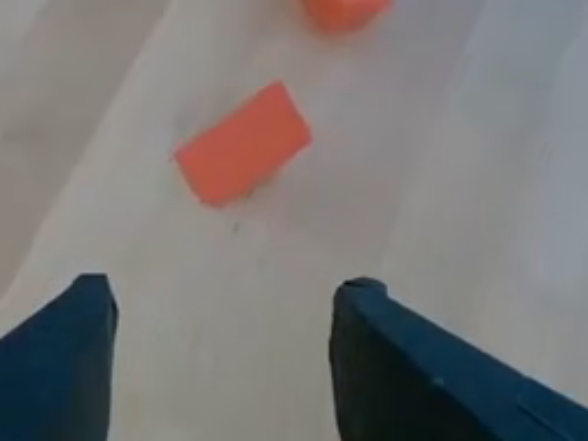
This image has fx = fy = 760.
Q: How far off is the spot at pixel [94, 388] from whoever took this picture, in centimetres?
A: 8.7 cm
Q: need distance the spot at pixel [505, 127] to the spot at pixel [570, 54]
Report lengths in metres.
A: 0.062 m
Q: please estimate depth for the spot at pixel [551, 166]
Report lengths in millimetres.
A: 402 mm
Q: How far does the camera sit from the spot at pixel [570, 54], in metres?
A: 0.423 m
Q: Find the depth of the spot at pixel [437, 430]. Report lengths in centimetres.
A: 7.6 cm
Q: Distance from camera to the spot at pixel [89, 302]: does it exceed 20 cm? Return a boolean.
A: false
